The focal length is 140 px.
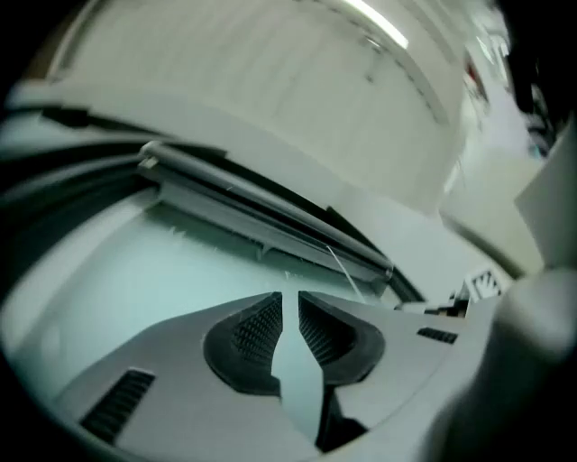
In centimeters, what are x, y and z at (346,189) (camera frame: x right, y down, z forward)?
(47.0, -32.2, 104.8)

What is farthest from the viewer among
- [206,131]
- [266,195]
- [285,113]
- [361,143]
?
[361,143]

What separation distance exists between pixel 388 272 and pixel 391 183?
5.158 feet

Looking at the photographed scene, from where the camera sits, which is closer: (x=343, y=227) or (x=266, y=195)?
(x=266, y=195)

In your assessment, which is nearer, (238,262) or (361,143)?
(238,262)

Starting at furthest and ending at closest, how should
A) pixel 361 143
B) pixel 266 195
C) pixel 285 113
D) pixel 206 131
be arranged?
pixel 361 143
pixel 285 113
pixel 206 131
pixel 266 195

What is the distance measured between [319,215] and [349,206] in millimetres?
243

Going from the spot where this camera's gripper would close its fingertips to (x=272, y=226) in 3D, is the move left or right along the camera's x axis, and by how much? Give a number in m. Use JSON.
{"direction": "left", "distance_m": 0.039}

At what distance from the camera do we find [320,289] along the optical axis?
0.29 meters

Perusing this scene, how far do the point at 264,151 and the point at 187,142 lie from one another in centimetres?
53.7

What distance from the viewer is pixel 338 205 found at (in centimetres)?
109.3

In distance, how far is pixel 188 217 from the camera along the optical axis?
0.743 ft

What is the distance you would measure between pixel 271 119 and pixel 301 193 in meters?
0.70

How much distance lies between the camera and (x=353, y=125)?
1.08 m

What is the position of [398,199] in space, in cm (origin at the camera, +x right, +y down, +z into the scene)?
(153.0, -41.0, 158.4)

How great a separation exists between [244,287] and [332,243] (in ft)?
0.70

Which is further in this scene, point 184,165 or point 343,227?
point 343,227

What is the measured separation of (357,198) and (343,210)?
0.495 ft

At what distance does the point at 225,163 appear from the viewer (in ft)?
2.58

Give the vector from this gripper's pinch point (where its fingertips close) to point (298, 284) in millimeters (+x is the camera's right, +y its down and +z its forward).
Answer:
(11, 58, 152)

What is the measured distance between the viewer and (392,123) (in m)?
1.08

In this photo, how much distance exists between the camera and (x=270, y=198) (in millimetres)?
252

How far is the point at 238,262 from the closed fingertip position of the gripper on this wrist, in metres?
0.15

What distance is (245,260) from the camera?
0.23 m

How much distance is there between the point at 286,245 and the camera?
11.01 inches

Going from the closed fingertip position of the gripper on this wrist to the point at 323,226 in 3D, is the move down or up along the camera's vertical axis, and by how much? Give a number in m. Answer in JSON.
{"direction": "up", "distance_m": 0.058}

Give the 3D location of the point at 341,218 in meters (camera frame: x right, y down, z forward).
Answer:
(0.379, -0.076, 0.958)
